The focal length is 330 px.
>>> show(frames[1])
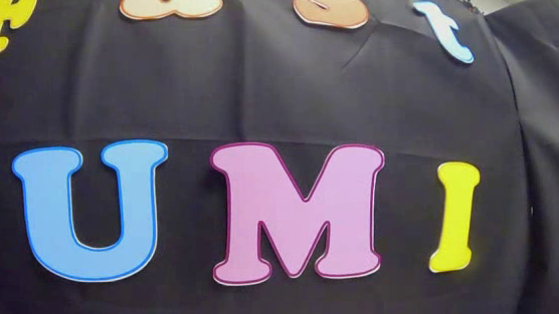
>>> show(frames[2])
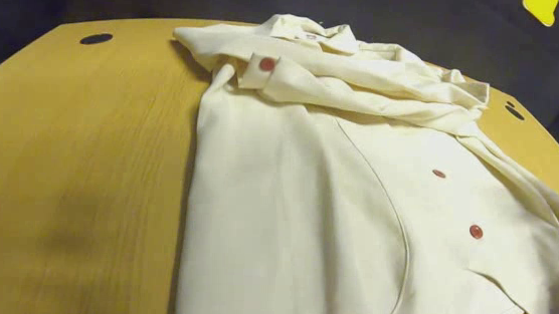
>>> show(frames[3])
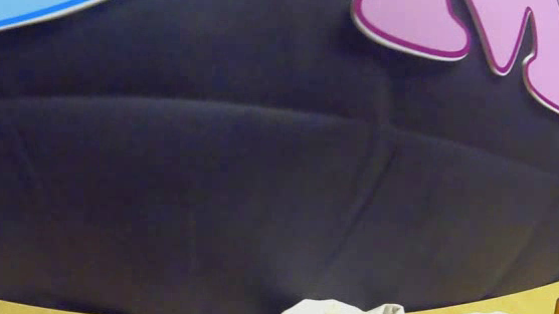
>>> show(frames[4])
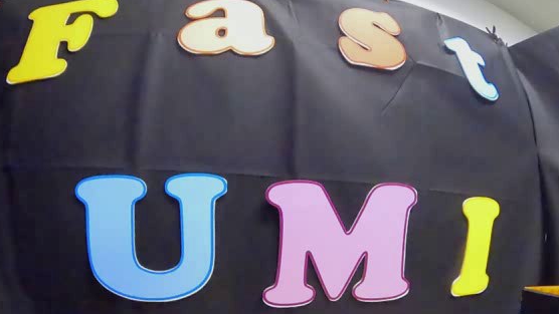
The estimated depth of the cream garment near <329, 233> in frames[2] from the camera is 8.0 inches.
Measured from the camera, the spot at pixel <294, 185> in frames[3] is 11.3 inches away.
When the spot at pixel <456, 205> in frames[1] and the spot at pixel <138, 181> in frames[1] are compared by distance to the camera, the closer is the spot at pixel <138, 181> in frames[1].
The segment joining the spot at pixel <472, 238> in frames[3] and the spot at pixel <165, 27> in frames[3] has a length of 16.8 inches.
